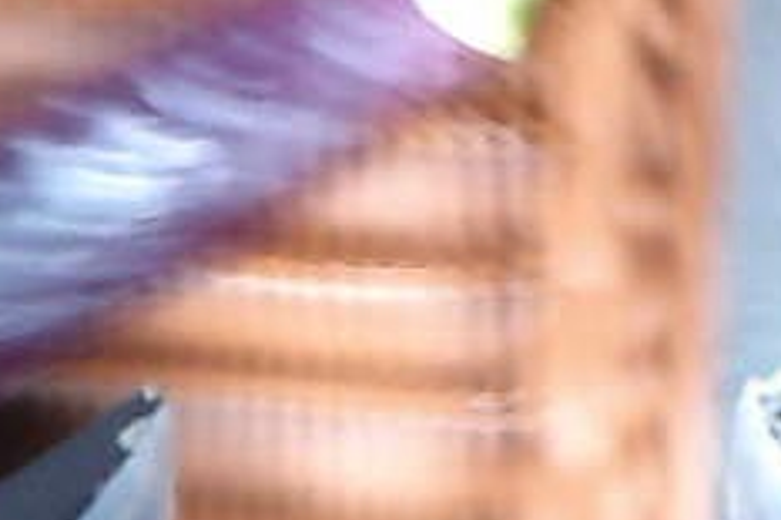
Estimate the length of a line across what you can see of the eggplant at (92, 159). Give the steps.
Real size ≈ 3.1 cm
Edge pixels: (53, 94), (164, 278)
Size in pixels = √((164 - 53)² + (278 - 94)²) = 215 px
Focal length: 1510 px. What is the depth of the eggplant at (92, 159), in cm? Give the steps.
Depth = focal length × real size / size in pixels = 1510 × 3.1 / 215 = 21.8 cm
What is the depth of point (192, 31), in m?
0.205
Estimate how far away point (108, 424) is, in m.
0.120
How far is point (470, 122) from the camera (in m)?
0.233
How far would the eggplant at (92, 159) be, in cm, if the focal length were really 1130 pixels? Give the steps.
Depth = focal length × real size / size in pixels = 1130 × 3.1 / 215 = 16.3 cm
